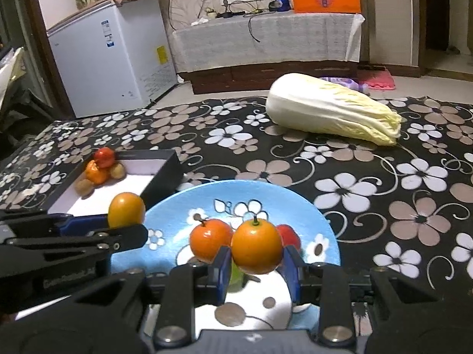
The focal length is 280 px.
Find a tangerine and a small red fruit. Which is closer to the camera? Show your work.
Tangerine: pixel (255, 240), depth ≈ 13.9 cm
Small red fruit: pixel (103, 156), depth ≈ 37.2 cm
Depths: 13.9 < 37.2
Closer: tangerine
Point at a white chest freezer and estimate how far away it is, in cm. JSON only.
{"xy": [112, 53], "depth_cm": 163.2}
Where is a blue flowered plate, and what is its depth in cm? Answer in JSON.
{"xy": [262, 305], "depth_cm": 21.4}
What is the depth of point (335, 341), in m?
0.054
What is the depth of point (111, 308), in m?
0.060
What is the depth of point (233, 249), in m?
0.144
